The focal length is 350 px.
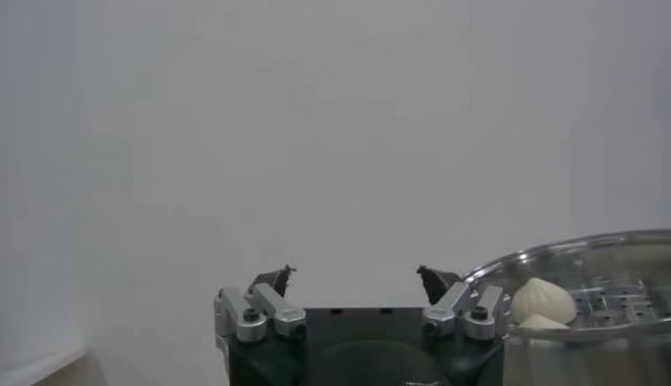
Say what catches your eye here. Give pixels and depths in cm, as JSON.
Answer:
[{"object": "baozi", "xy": [544, 302], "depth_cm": 43.0}]

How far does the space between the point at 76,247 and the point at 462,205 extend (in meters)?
0.770

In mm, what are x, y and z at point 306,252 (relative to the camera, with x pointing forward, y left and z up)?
(686, 61, -115)

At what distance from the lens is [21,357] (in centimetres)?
66.4

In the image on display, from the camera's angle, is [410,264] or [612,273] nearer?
[612,273]

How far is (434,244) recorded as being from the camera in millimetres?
694

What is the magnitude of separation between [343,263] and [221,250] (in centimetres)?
24.2

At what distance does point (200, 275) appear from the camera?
2.225ft

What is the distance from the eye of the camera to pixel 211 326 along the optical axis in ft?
2.226

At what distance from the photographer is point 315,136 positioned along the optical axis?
0.688 metres

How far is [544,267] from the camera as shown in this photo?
49.7 cm

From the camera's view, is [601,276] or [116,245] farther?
[116,245]

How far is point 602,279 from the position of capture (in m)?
0.465

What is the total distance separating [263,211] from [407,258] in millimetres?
302

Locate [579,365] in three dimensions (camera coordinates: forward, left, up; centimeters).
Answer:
(26.6, -18.8, -13.3)

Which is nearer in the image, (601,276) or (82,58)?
(601,276)

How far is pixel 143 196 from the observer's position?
2.211ft

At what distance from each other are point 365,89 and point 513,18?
343 millimetres
